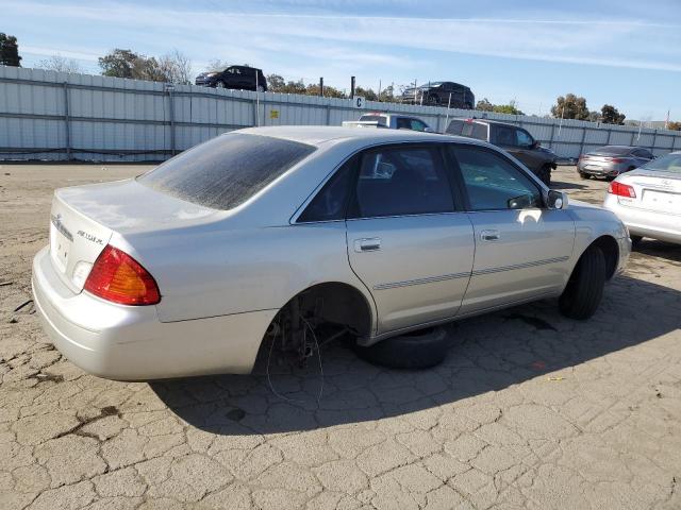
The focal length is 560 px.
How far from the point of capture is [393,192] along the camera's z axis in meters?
3.63

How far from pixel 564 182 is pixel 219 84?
1498 cm

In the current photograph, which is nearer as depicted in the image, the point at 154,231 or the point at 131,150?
the point at 154,231

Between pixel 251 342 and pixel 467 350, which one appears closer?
pixel 251 342

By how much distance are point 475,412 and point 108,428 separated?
2.07m

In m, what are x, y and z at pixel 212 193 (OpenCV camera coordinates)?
(-0.74, -0.35, 3.22)

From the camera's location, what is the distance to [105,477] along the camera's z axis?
8.36 ft

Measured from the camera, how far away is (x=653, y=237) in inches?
286

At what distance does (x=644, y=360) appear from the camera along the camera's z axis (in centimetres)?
423

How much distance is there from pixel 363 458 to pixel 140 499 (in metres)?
1.06

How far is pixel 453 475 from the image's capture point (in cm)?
274

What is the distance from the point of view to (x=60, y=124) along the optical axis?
1709 cm

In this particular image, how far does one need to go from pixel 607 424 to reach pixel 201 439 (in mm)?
2329

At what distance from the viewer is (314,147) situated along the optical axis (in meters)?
3.41

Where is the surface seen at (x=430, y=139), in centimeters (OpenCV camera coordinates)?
(63, -81, 392)

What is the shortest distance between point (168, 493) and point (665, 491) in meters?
2.37

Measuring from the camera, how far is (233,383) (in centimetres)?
350

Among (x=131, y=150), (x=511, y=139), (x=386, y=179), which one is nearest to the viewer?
(x=386, y=179)

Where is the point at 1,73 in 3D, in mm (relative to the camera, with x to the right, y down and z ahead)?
(-9700, -5193, 15930)

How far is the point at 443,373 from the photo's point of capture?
3832 mm

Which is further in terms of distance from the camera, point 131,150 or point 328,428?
point 131,150

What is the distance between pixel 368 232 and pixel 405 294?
1.70 ft

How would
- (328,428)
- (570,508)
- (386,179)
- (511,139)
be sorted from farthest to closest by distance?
(511,139) → (386,179) → (328,428) → (570,508)
